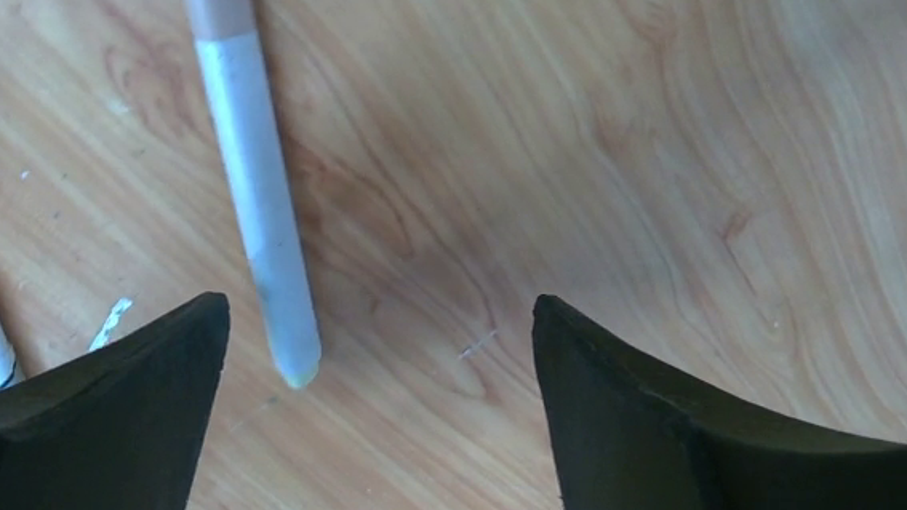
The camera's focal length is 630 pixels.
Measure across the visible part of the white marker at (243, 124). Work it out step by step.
Actual size ≈ 1.3 cm
Endpoints: (217, 130), (275, 118)
Apparent size = sqrt((275 - 217)^2 + (130 - 118)^2) = 59 px
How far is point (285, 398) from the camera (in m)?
0.185
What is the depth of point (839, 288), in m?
0.154
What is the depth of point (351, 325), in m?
0.169
